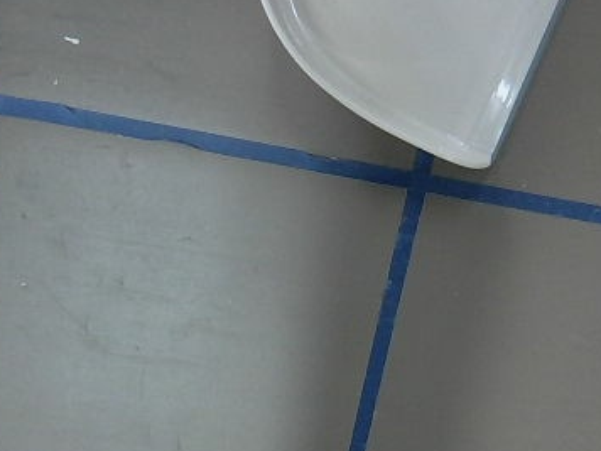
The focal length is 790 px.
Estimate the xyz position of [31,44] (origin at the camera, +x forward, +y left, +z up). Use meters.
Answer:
(0.414, 0.138, 0.092)

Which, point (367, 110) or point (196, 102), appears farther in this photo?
point (196, 102)

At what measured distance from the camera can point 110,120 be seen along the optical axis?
0.421 metres

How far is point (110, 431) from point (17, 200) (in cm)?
14.3

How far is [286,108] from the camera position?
1.380 ft

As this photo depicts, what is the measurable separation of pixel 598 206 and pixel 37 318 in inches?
12.46

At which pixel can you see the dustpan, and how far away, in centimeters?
(419, 2), 40.6 centimeters

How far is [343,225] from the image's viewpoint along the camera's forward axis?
0.433 metres

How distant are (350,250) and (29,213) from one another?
175 millimetres

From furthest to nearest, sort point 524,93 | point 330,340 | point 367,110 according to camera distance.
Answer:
1. point 330,340
2. point 524,93
3. point 367,110

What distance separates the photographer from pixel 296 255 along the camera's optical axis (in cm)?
43.6

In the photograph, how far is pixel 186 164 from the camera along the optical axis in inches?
16.77

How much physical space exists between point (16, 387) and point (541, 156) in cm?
32.1

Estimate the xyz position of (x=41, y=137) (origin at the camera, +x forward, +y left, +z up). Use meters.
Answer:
(0.423, 0.137, 0.046)

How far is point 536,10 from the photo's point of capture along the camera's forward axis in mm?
407

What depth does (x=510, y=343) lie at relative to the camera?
17.56 inches

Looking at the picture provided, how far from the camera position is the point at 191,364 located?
1.471 feet
